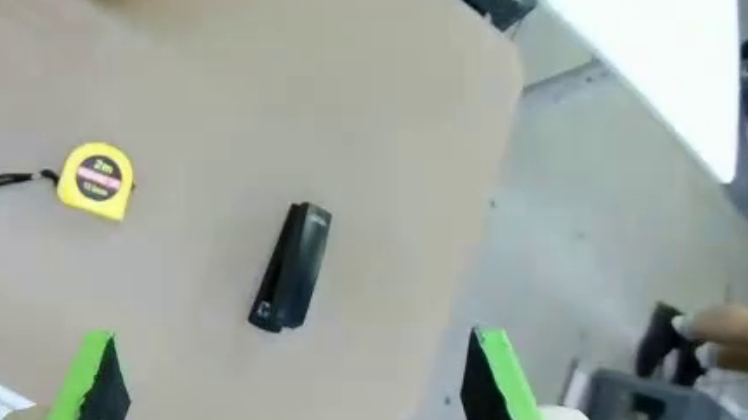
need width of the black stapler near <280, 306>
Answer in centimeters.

4.4 cm

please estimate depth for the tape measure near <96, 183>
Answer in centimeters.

50.5 cm

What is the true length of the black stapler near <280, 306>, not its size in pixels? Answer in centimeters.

11.7 cm

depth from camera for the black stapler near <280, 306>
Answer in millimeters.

521 mm

